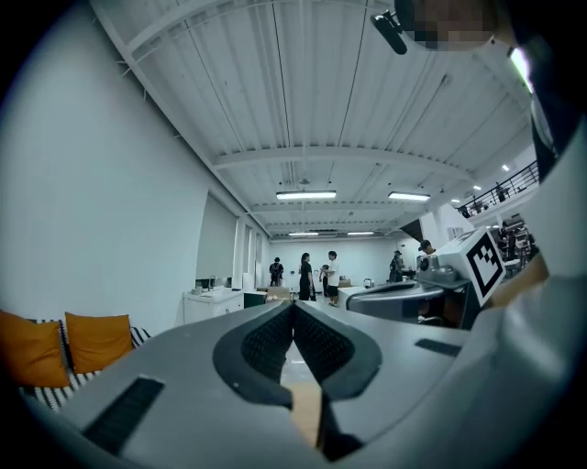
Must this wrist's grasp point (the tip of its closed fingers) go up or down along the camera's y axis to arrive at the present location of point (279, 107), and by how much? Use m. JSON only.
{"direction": "up", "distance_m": 1.546}

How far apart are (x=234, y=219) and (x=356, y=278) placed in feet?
14.73

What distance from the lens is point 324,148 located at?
1847 mm

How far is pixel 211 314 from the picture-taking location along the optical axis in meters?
1.39

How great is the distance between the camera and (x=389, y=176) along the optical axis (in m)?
2.43

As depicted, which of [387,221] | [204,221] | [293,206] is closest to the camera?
[204,221]

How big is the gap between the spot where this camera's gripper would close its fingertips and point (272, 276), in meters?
4.54

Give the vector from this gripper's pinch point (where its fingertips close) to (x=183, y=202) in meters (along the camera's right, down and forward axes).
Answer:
(-1.463, -0.480, 1.479)

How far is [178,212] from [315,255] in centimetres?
427.7

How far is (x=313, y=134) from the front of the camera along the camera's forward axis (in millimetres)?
1669

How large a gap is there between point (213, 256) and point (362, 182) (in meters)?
3.48

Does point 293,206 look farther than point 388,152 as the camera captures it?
Yes

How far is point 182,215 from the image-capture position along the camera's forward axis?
1.58 metres

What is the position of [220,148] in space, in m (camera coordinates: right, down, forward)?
(-1.101, -1.339, 1.832)

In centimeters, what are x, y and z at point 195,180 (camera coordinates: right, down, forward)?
(-146.0, -82.0, 180.9)

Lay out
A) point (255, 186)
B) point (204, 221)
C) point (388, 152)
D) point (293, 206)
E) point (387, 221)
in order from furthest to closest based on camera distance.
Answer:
1. point (387, 221)
2. point (293, 206)
3. point (255, 186)
4. point (204, 221)
5. point (388, 152)

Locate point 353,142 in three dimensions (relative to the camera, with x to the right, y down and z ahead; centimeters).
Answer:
(93.5, -137.8, 175.0)

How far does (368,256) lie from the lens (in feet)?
15.60

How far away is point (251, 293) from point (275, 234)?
2657 mm

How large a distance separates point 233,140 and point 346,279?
16.478 feet

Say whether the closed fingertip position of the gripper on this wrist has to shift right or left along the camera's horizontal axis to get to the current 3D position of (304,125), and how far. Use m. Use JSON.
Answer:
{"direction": "right", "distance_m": 0.172}

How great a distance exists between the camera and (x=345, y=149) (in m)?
1.82

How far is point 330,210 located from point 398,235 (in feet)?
11.56

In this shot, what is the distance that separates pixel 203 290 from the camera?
1.75m

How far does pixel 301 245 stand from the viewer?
5000 millimetres

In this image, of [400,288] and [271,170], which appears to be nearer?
[400,288]

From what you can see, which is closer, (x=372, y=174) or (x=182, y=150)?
(x=182, y=150)
